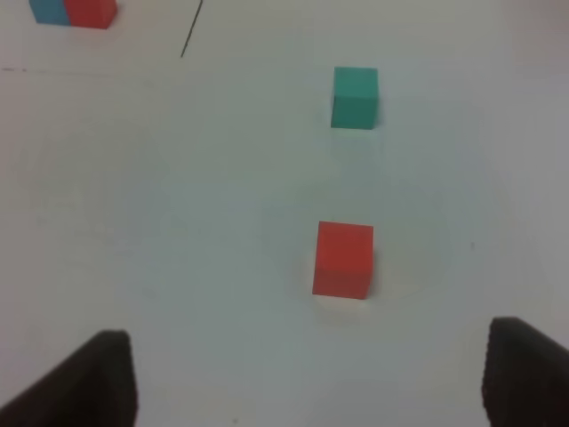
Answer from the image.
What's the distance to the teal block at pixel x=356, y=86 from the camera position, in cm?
Looking through the camera, the teal block at pixel x=356, y=86 is about 49.9 cm away.

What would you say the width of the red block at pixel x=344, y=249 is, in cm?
From the image, the width of the red block at pixel x=344, y=249 is estimated at 3.9 cm.

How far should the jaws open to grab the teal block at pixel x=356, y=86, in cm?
The breadth of the teal block at pixel x=356, y=86 is about 4.0 cm.

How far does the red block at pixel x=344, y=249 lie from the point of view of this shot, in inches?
The range from the camera to the red block at pixel x=344, y=249 is 15.0 in.

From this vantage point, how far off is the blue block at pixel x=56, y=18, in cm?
Along the camera's viewing axis, the blue block at pixel x=56, y=18 is 60.6 cm out.

